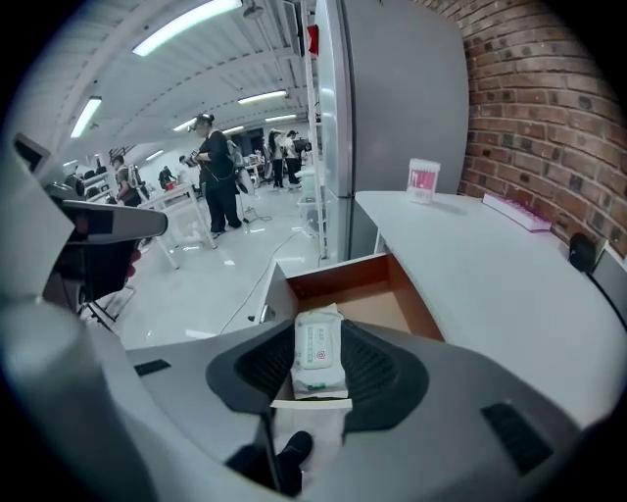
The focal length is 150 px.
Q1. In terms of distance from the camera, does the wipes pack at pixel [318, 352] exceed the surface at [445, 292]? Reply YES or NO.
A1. YES

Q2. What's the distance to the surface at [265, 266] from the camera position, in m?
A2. 1.283 meters

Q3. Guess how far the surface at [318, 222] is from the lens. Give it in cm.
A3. 112.6 centimeters

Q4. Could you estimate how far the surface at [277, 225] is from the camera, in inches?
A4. 75.8 inches

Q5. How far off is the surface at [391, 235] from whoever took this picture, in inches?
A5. 6.4 inches

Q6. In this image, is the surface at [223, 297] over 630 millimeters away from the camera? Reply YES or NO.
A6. YES

